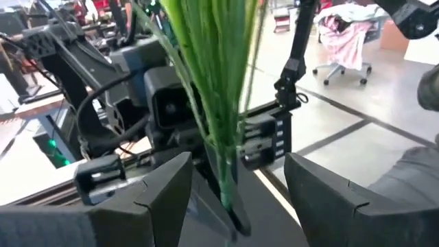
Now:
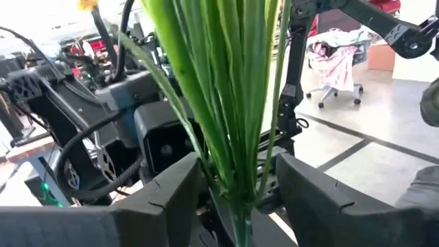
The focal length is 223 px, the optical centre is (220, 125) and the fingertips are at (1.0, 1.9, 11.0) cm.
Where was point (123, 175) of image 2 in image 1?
[130, 130]
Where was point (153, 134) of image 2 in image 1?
[160, 94]
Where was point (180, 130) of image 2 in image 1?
[182, 93]
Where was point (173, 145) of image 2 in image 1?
[176, 105]
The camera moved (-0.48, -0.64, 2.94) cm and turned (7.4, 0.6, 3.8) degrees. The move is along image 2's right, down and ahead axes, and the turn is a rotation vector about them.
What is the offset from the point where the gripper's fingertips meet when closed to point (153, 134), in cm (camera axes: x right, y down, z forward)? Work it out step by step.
In image 1: (160, 94)
Lens distortion: small
Without the rotation = (160, 94) rotated by (-7.4, -0.6, -3.8) degrees = (157, 127)
Parallax in y = 127 - 134 = -7 px, too small to triangulate
Estimated depth ≈ 16.2 cm
Right of the camera = (x - centre x) * depth / focal length = (153 - 220) * 16.2 / 223 = -4.9 cm
Down from the camera = (y - centre y) * depth / focal length = (134 - 125) * 16.2 / 223 = 0.7 cm
From the fingertips = (right, down, depth) - fingertips = (-4.9, 0.7, 16.2) - (1.0, 1.9, 11.0) = (-5.9, -1.2, 5.2) cm
If I closed now, would that point be between the fingertips? no
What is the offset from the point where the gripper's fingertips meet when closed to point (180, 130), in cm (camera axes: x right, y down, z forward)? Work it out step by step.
In image 1: (182, 93)
Lens distortion: small
Without the rotation = (182, 93) rotated by (-7.4, -0.6, -3.8) degrees = (179, 125)
Parallax in y = 125 - 130 = -5 px, too small to triangulate
Estimated depth ≈ 16.7 cm
Right of the camera = (x - centre x) * depth / focal length = (180 - 220) * 16.7 / 223 = -3.0 cm
Down from the camera = (y - centre y) * depth / focal length = (130 - 125) * 16.7 / 223 = 0.4 cm
From the fingertips = (right, down, depth) - fingertips = (-3.0, 0.4, 16.7) - (1.0, 1.9, 11.0) = (-4.0, -1.5, 5.7) cm
If I closed now, would that point be between the fingertips? no
